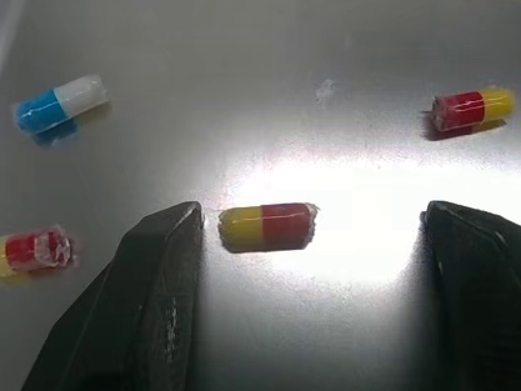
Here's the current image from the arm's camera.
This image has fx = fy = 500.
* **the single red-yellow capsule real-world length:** 20 mm
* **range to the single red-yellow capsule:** 100 mm
